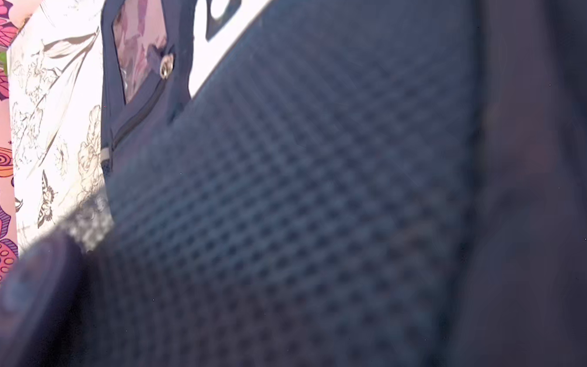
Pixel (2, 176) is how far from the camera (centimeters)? 52.6 centimeters
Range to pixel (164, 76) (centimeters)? 17.4 centimeters
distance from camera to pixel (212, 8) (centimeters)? 14.0 centimeters
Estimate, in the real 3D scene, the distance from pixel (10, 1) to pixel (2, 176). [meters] 0.307 meters
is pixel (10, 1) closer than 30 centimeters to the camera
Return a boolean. false
